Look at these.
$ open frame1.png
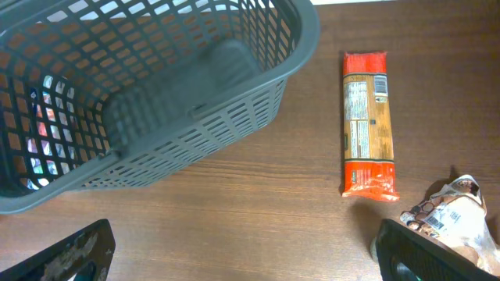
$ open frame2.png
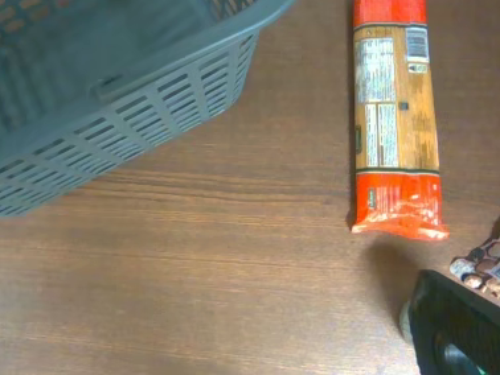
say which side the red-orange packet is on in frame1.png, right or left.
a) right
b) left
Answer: a)
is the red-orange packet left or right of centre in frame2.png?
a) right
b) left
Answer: a)
